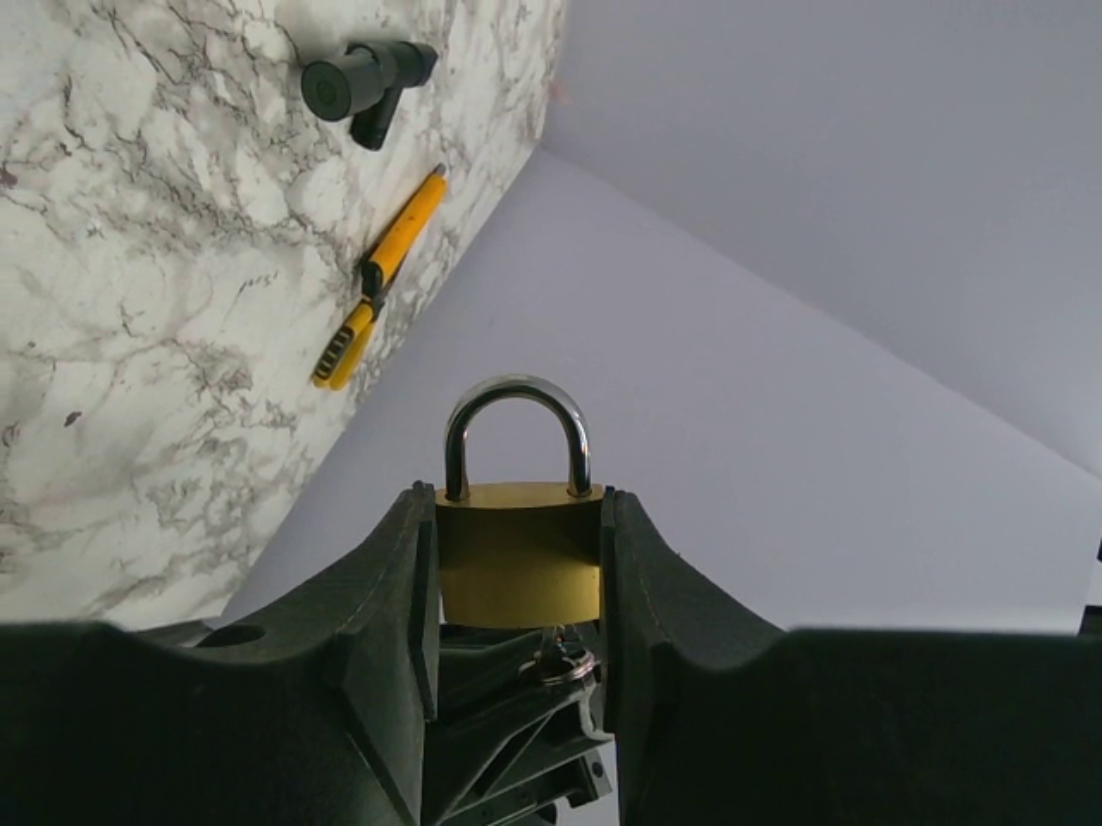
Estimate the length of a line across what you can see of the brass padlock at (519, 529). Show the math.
Physical size ≈ 5.4 cm
Opposite edges: (519, 376), (519, 627)
Size in pixels = 627 - 376 = 251 px
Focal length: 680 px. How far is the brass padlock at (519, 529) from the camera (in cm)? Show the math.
Distance = focal length × physical size / size in pixels = 680 × 5.4 / 251 = 14.6 cm
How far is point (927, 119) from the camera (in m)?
0.60
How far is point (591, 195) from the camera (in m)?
0.93
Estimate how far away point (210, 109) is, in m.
0.30
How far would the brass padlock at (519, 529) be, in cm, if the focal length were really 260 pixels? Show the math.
Distance = focal length × physical size / size in pixels = 260 × 5.4 / 251 = 5.6 cm
